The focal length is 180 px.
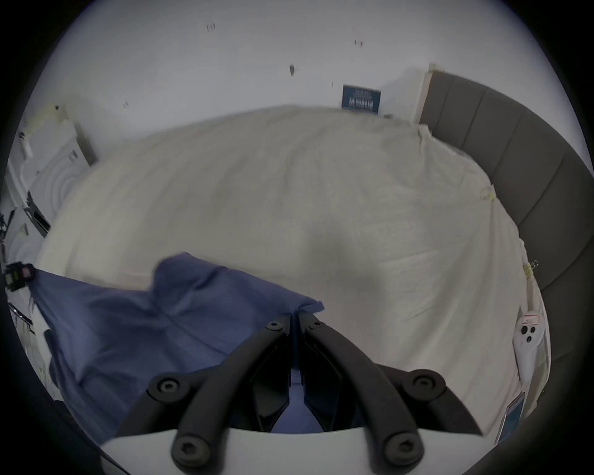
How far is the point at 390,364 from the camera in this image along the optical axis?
0.394 ft

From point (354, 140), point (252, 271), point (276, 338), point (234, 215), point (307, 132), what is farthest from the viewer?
point (307, 132)

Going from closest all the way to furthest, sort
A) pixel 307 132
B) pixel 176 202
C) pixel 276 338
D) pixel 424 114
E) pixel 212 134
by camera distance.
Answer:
pixel 276 338 → pixel 176 202 → pixel 307 132 → pixel 212 134 → pixel 424 114

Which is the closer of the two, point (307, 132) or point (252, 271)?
point (252, 271)

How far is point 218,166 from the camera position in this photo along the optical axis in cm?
30.0

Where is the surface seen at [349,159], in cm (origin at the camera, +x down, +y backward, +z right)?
(-14.9, -30.2, 9.9)

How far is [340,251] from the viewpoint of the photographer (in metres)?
0.191

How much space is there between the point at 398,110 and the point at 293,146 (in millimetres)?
699

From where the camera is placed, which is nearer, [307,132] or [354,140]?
[354,140]

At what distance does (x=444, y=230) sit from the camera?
0.650ft

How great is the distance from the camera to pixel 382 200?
0.235 m

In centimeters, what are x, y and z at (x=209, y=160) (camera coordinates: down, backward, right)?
(-16.3, -31.8, -18.4)

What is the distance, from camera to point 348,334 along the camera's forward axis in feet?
0.467

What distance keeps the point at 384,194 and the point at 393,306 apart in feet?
0.550

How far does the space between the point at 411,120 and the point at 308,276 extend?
0.952 metres

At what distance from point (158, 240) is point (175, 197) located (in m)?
0.089

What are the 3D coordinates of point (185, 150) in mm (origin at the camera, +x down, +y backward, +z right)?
(-231, -367, -296)

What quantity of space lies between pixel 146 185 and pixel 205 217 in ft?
0.774

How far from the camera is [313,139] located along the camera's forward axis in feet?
1.172

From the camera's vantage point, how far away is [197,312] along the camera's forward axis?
13.5cm

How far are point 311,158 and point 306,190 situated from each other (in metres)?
0.098

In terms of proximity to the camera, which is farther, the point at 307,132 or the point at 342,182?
the point at 307,132

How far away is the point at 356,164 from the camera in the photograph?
0.950 feet
